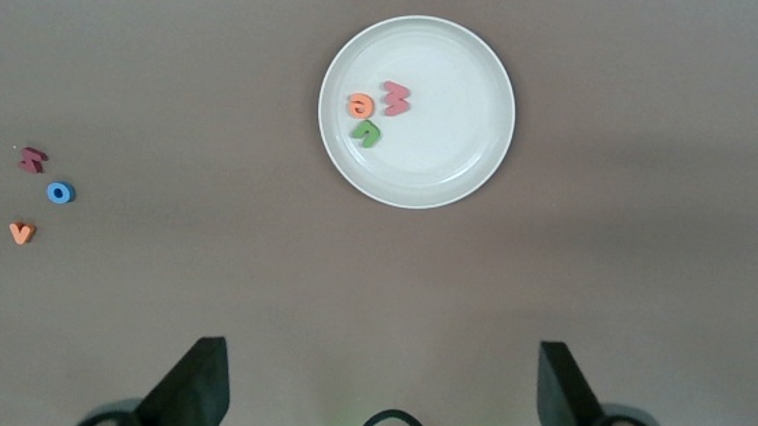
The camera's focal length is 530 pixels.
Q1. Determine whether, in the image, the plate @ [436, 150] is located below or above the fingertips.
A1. above

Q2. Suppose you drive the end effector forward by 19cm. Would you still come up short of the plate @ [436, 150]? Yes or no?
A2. yes

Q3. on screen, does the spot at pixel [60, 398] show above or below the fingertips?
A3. below

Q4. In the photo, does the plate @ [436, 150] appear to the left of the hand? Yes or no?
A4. no

